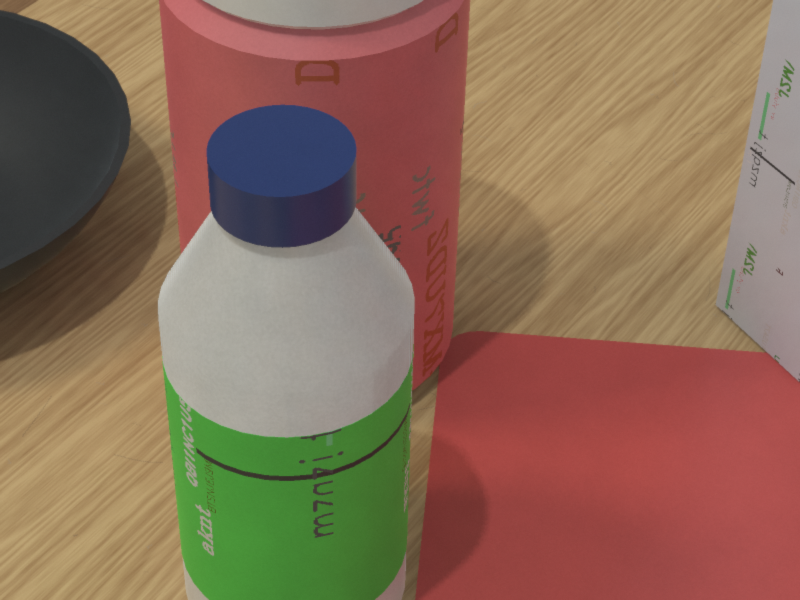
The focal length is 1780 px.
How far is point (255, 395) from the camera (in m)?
0.36
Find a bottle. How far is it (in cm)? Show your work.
Location: (288, 373)
Endpoints: (162, 352), (412, 352)
Apparent size = 412 - 162 = 250 px
Real size ≈ 5.3 cm
Distance from the camera = focal length × real size / apparent size = 1780 × 5.3 / 250 = 37.7 cm
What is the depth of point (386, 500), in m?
0.40
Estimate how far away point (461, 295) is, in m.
0.52
